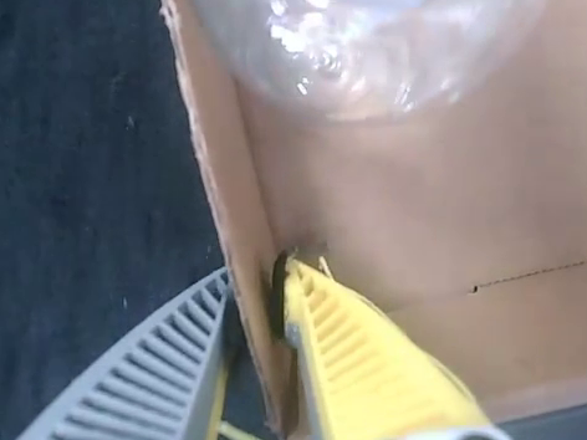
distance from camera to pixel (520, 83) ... 5.5 in
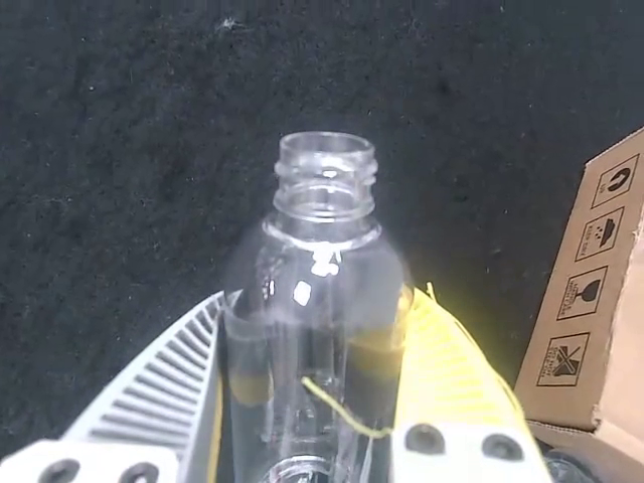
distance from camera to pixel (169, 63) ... 8.9 in
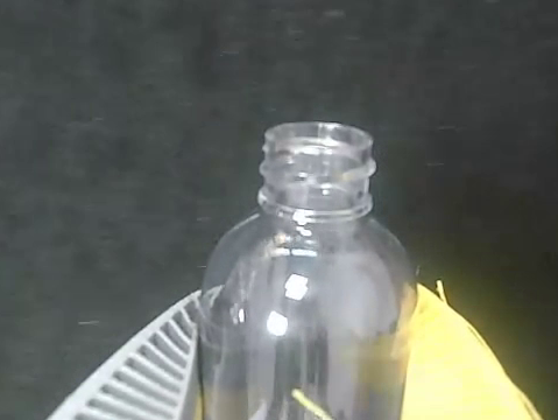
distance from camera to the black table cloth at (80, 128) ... 7.4 in
